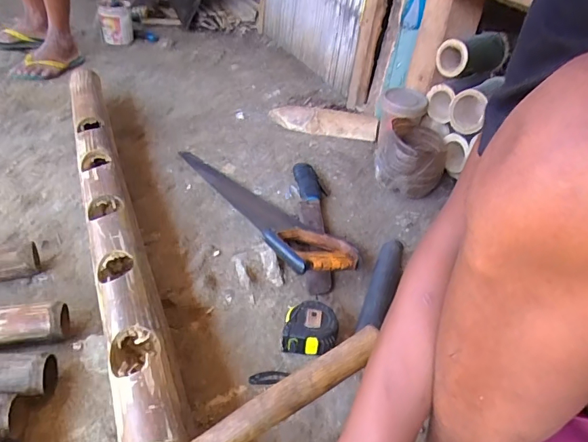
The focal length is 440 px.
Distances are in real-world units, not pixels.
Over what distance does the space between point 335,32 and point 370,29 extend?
175mm

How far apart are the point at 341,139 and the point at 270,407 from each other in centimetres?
85.5

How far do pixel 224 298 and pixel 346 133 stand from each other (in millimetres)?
643

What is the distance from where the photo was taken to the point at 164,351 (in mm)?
534

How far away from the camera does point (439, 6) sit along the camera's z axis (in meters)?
1.050

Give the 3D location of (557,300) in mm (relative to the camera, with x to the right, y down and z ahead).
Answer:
(122, 37, 205)

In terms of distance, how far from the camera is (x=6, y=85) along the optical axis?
1.303 m

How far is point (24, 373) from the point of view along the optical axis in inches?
20.77

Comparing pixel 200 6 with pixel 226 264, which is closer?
pixel 226 264

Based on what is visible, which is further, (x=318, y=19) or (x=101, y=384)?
(x=318, y=19)

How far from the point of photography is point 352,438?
344 mm

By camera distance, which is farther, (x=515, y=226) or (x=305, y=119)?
(x=305, y=119)

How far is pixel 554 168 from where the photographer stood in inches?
6.80

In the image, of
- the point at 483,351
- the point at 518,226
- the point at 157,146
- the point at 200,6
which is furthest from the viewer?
the point at 200,6

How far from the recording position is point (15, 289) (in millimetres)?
707

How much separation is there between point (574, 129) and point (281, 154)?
0.950 metres

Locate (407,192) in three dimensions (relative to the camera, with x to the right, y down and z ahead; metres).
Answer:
(0.251, -0.064, 0.982)

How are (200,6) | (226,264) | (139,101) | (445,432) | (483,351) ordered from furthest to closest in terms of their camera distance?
1. (200,6)
2. (139,101)
3. (226,264)
4. (445,432)
5. (483,351)

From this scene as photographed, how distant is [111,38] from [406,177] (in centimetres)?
130.5

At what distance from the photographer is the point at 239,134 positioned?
1.164 metres

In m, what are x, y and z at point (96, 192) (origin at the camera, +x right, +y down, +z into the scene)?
(-0.341, -0.050, 0.765)

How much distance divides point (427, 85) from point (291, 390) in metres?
0.958

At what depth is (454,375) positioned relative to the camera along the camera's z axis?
29.2 centimetres
